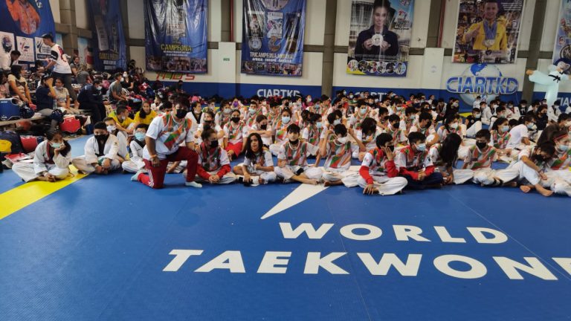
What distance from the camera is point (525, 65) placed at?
1733 centimetres

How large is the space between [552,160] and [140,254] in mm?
5845

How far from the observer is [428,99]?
16.5 metres

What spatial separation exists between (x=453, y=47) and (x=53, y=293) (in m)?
17.9

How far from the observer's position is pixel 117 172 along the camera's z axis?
6.18m

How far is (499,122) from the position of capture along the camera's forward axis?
748 centimetres

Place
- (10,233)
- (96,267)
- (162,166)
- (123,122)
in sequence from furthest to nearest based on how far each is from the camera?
1. (123,122)
2. (162,166)
3. (10,233)
4. (96,267)

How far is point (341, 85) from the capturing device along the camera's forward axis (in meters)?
17.7

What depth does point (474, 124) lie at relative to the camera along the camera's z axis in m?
10.3

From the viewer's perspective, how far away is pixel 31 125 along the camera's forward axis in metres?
8.12

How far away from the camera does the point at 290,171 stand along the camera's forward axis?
5.82 metres

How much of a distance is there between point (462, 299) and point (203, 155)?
4.09 metres

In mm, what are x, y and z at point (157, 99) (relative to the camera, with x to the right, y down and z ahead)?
(-3523, -1674, 10797)

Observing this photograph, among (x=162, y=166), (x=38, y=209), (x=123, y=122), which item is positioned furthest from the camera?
(x=123, y=122)

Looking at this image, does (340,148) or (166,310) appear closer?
(166,310)

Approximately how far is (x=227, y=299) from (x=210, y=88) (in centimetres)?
1584

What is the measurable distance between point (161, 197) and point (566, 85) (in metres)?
19.2

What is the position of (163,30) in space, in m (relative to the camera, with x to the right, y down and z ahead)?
(-5.21, -5.56, 16.75)

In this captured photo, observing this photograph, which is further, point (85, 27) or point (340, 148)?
point (85, 27)

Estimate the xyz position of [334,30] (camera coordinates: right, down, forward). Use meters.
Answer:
(2.17, -5.69, 17.12)

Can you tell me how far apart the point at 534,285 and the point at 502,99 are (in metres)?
17.1

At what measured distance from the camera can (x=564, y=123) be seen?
24.5 feet

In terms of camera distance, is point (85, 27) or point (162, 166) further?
point (85, 27)
